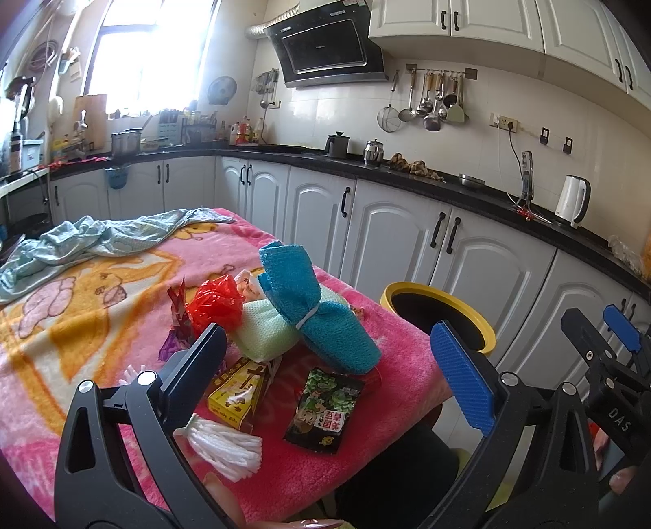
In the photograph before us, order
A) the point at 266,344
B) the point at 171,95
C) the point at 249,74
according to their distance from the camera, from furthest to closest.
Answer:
1. the point at 249,74
2. the point at 171,95
3. the point at 266,344

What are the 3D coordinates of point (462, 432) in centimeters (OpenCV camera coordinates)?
(51.1, 64.7, 66.6)

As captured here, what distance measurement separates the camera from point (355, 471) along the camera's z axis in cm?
16.6

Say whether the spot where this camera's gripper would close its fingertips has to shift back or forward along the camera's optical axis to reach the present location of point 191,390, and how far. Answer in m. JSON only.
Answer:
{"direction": "back", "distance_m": 0.059}

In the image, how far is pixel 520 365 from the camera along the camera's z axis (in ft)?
2.192

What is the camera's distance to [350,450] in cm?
18.3

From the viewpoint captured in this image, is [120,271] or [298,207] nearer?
[120,271]

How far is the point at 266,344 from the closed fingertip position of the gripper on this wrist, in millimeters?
125

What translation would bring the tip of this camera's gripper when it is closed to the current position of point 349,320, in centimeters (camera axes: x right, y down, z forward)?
(2.4, 2.5, 11.0)

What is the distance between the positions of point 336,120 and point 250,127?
867 millimetres

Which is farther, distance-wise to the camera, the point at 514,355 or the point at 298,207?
the point at 298,207

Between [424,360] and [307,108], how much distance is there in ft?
6.339

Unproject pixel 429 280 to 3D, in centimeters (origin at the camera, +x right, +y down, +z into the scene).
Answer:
(38.4, 7.9, 87.2)

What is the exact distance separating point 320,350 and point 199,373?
176 millimetres

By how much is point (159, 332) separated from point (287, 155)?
1.069 metres

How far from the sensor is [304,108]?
171.1 cm

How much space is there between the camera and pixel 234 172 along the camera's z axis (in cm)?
152.5

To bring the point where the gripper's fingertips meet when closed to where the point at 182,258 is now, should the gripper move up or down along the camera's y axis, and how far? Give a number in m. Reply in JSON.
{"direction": "up", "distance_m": 0.036}

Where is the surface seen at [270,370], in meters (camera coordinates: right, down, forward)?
(-0.058, 0.118, 0.242)

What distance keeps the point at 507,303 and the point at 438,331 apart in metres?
0.818

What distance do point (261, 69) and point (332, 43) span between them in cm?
109.7

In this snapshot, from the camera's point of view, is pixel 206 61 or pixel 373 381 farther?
pixel 206 61

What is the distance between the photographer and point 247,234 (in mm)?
620

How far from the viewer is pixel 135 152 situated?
1.203 meters

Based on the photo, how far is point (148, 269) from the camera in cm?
39.9

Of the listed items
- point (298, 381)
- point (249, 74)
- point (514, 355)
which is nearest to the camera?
point (298, 381)

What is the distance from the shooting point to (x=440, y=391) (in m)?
0.286
